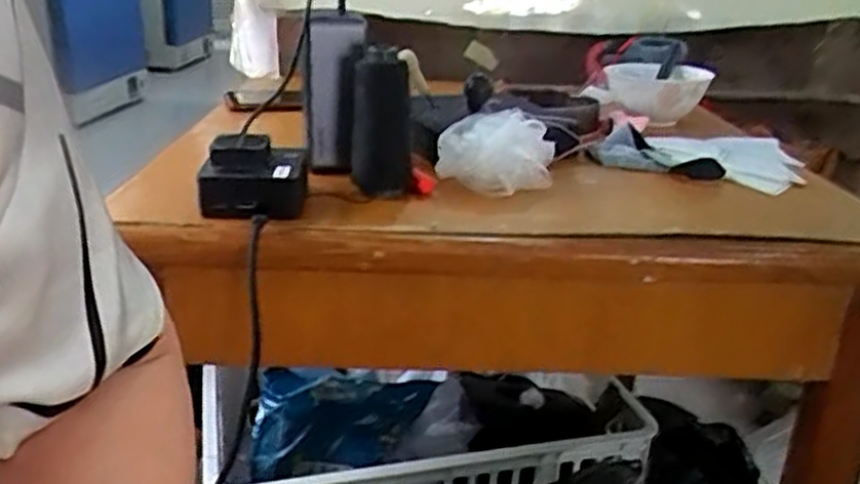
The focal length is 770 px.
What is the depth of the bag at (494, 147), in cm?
62.8
